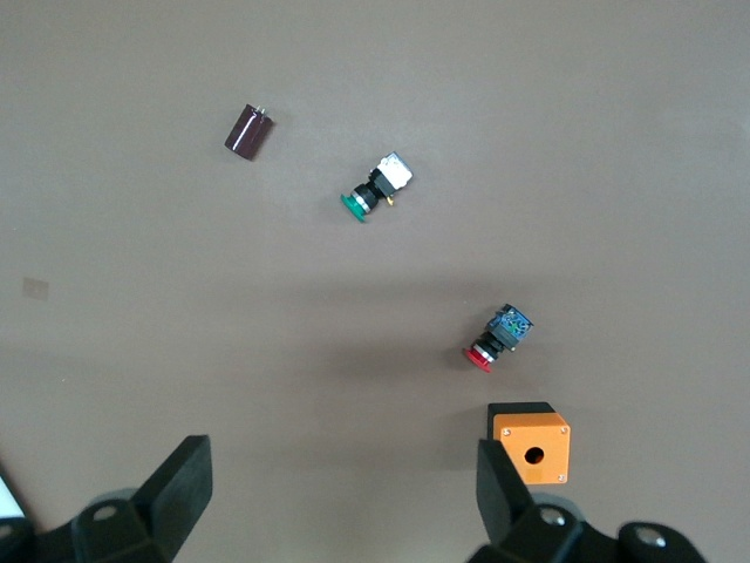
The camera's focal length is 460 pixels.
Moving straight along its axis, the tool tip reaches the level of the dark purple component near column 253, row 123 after 34.2 centimetres.
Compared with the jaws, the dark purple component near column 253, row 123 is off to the left.
